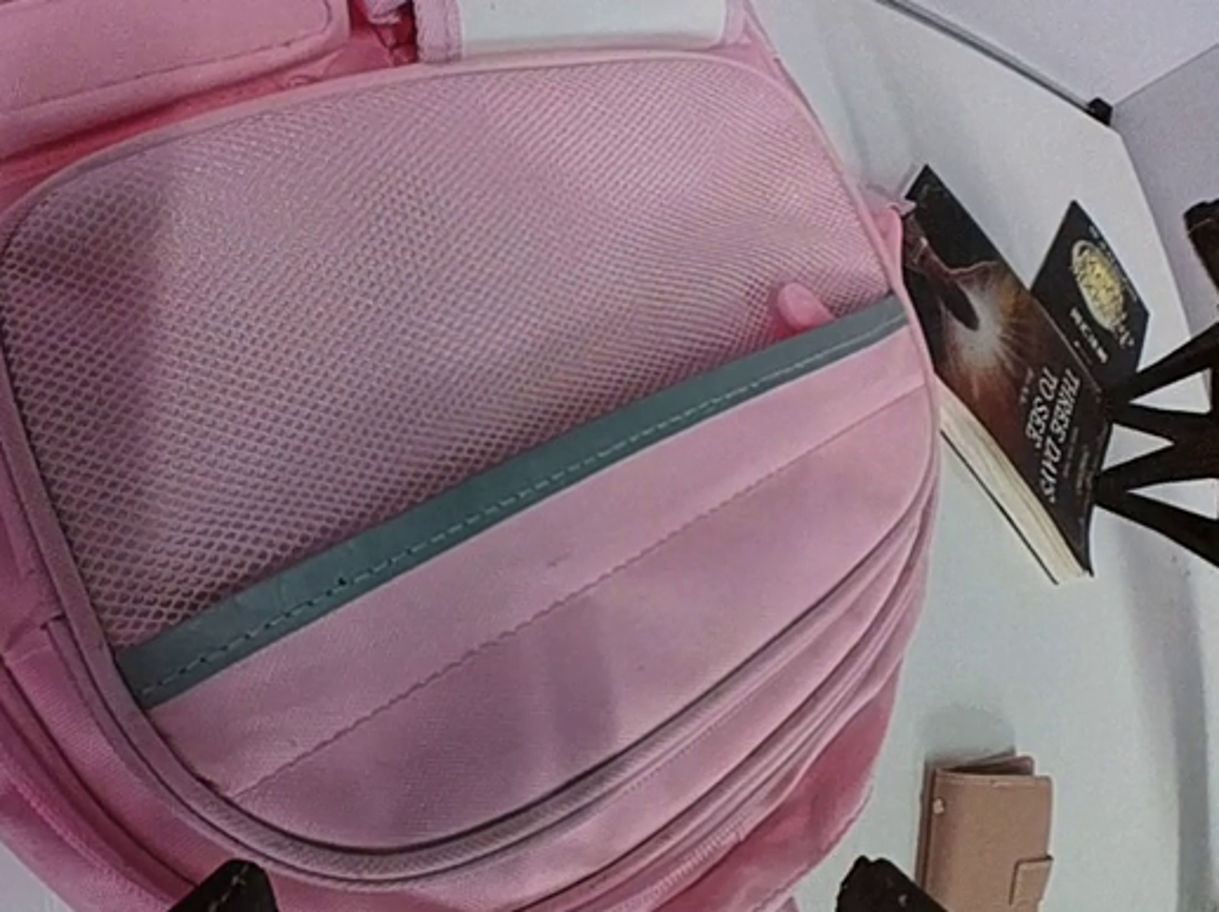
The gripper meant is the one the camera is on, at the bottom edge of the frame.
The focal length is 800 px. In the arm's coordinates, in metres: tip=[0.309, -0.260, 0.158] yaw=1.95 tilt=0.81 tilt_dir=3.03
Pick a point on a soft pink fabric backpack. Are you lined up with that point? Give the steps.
Soft pink fabric backpack: pixel (449, 420)
Spot straight below the gripper: (463, 847)
Error right in the image ~ -0.005 m
Error up in the image ~ 0.076 m
Image right, in the arm's axes = (cos(yaw), sin(yaw)) = (cos(1.95), sin(1.95)) = (-0.370, 0.929)
Image up, in the arm's axes = (-sin(yaw), cos(yaw)) = (-0.929, -0.370)
Move = error right * image right + error up * image up = -0.005 * (-0.370, 0.929) + 0.076 * (-0.929, -0.370) = (-0.069, -0.033) m
Target = tip + move = (0.309, -0.260) + (-0.069, -0.033) = (0.240, -0.293) m
Distance to move = sqrt((-0.069)**2 + (-0.033)**2) = 0.076 m
Lined up (within 0.02 m)? 0.076 >= 0.02, so no
